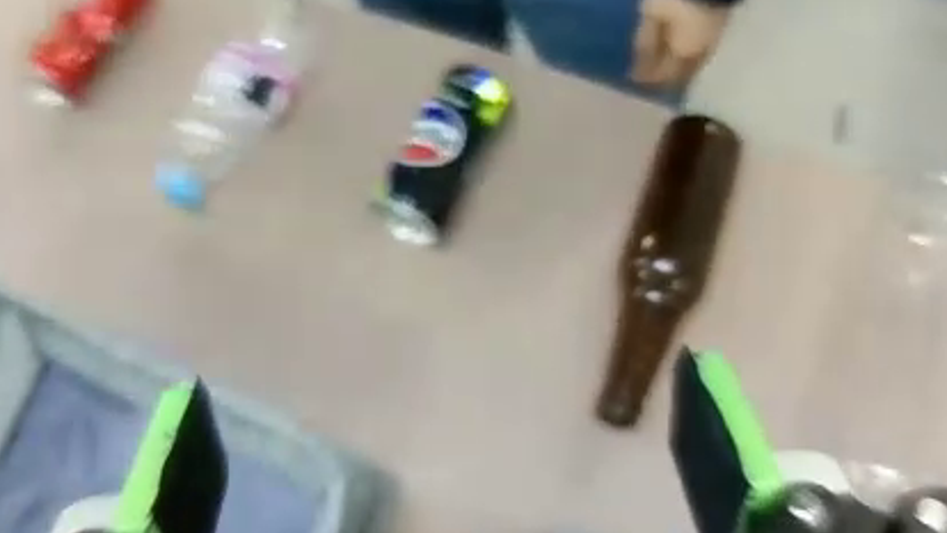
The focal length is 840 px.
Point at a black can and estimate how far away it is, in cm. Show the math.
Position in the image: (460, 120)
Edges: (396, 237), (485, 72)
Size in the image = sqrt((485 - 396)^2 + (237 - 72)^2) = 187 px
Physical size: about 12.1 cm
Distance from the camera = focal length * physical size / size in the image = 840 * 12.1 / 187 = 54.4 cm
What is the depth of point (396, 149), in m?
0.568
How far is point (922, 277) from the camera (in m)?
0.468
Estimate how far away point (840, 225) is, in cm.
49.4
